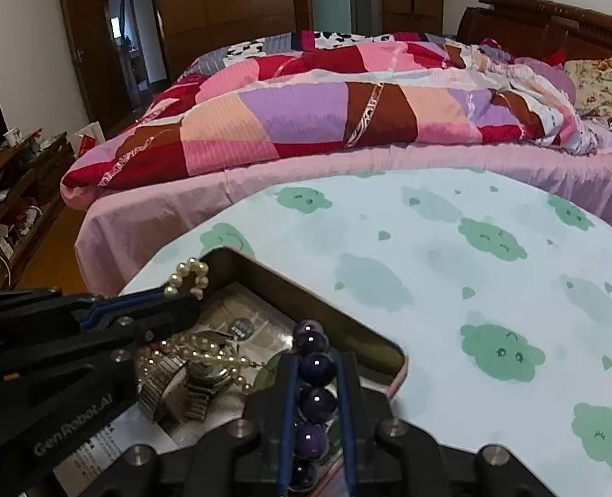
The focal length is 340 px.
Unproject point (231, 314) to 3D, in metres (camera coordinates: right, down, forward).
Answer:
(-0.053, 0.047, 0.234)

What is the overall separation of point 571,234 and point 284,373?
333 mm

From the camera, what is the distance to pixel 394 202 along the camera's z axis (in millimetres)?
326

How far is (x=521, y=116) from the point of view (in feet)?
2.690

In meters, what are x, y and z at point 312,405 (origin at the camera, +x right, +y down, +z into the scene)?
(0.002, 0.054, 0.107)

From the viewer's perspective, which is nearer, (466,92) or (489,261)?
(489,261)

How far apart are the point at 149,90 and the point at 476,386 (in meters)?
4.663

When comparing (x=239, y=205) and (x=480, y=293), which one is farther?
(x=239, y=205)

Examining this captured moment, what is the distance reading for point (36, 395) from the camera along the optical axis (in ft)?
0.226

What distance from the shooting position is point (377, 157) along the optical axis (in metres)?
0.752

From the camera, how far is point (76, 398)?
0.069 metres

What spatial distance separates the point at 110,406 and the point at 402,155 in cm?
78.6

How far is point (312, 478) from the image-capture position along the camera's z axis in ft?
0.356

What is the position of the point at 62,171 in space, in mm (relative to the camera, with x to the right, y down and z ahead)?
(-1574, -541, 1709)

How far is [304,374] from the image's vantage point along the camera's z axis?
0.378 ft

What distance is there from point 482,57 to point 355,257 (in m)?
1.463

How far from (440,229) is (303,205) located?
0.439 feet

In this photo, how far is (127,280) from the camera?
78.9 centimetres

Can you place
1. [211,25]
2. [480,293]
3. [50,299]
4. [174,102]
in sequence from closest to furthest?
[50,299], [480,293], [174,102], [211,25]

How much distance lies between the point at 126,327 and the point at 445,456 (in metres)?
0.117

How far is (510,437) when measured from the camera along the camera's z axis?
0.149 m

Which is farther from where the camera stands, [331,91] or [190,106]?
[190,106]

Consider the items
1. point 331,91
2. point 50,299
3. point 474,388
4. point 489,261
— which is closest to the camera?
point 50,299
